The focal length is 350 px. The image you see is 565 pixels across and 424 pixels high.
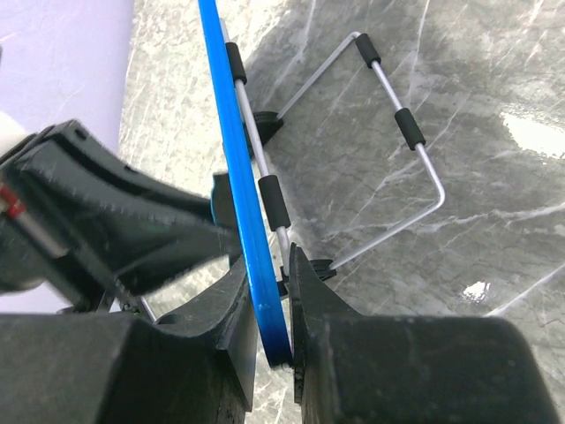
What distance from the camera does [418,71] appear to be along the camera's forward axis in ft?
0.745

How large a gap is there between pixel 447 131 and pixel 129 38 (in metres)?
0.654

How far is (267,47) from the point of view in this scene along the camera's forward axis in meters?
0.339

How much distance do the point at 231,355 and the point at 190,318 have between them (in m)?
0.012

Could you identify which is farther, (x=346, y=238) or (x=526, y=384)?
(x=346, y=238)

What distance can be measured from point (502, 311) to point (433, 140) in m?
0.109

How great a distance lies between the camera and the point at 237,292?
9.2 centimetres

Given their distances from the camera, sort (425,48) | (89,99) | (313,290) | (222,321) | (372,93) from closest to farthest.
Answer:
(222,321) → (313,290) → (425,48) → (372,93) → (89,99)

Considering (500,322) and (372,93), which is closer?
(500,322)

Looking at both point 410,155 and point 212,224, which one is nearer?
point 212,224

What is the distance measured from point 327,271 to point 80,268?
6.81 inches

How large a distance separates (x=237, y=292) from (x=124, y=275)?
0.448 feet

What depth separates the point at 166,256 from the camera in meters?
0.205

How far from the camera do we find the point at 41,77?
0.600 meters

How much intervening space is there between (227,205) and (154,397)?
16.3cm

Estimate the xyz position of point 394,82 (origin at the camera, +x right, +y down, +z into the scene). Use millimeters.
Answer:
(73, -89, 241)

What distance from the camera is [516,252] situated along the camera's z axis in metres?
0.189

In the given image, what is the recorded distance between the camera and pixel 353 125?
267mm

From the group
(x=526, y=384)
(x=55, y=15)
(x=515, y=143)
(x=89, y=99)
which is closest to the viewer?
(x=526, y=384)

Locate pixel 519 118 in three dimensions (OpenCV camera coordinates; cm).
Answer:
(12.5, -5.0, 18.6)

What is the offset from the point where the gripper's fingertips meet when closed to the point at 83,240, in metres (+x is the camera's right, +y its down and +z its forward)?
(-0.102, -0.003, 0.030)

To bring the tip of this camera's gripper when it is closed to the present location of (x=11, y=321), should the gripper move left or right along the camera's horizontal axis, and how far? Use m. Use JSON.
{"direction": "left", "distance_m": 0.022}

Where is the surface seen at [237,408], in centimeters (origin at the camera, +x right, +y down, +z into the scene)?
(-1.2, 4.6, 8.0)

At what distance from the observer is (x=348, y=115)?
0.270 metres

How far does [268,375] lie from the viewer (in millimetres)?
354

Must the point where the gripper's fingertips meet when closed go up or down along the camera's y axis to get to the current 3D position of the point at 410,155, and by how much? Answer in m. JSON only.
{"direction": "up", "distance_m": 0.055}

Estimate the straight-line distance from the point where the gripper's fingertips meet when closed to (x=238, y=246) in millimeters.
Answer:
65
